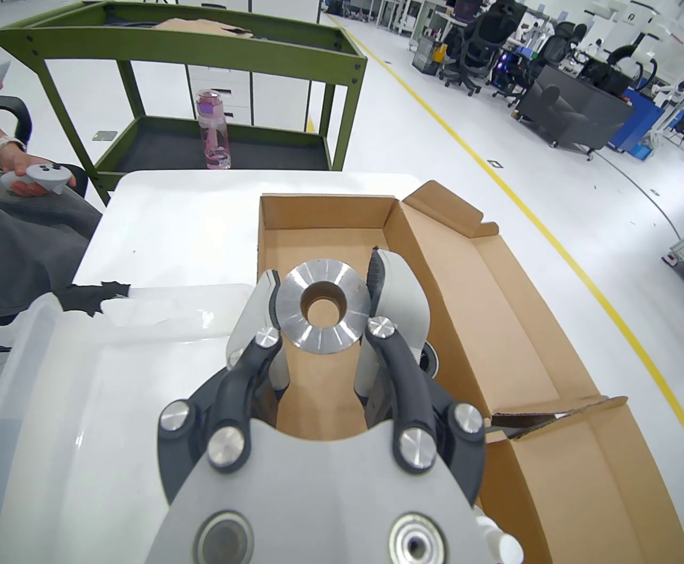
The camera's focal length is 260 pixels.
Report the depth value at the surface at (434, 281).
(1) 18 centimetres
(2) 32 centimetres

2

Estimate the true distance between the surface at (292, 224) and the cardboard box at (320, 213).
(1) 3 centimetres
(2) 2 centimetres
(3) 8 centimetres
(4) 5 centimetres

4

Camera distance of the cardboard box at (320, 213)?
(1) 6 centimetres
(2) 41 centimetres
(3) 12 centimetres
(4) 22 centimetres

2

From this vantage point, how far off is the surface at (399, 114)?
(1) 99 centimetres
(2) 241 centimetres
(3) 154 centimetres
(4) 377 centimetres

2

